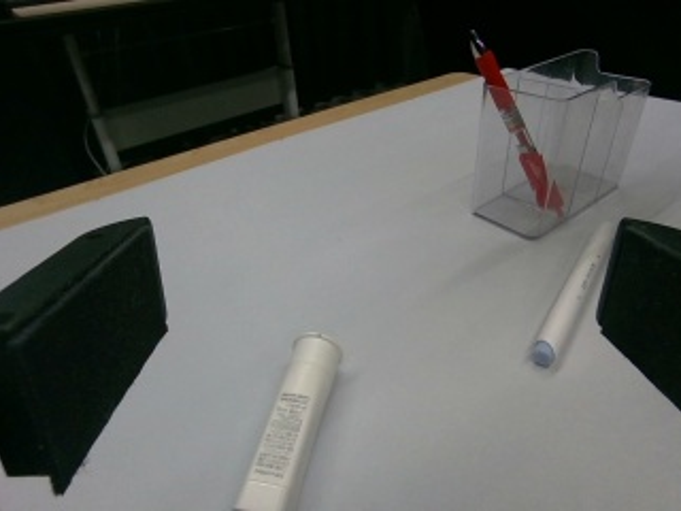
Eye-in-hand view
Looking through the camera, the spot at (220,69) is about 209.1 centimeters away.
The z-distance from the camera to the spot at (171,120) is 177.3 centimeters.
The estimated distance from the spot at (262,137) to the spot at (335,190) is 21.9 centimeters.
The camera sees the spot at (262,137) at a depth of 59.6 centimeters.
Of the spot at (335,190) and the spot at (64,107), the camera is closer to the spot at (335,190).
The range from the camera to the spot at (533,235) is 33.0 centimeters.
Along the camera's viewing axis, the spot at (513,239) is 33.7 centimeters out.
